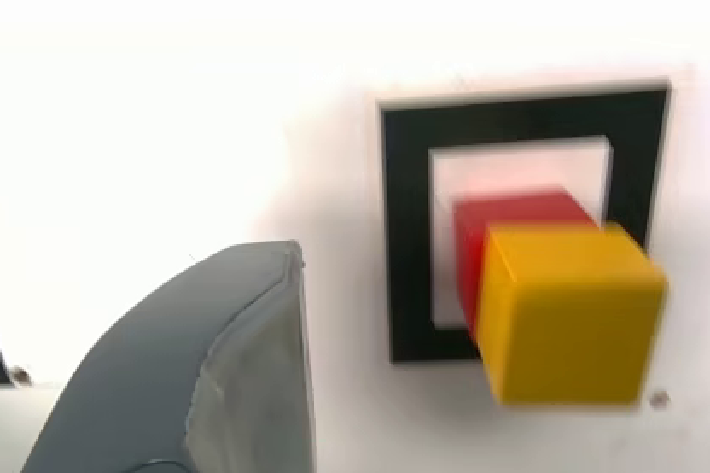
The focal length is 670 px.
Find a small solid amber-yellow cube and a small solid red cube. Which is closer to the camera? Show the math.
Small solid amber-yellow cube: at (569, 308), depth ≈ 17.7 cm
Small solid red cube: at (547, 205), depth ≈ 23.1 cm
Depths: 17.7 < 23.1
Closer to the camera: small solid amber-yellow cube
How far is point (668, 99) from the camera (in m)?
0.223
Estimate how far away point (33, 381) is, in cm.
29.9
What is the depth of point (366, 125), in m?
0.236
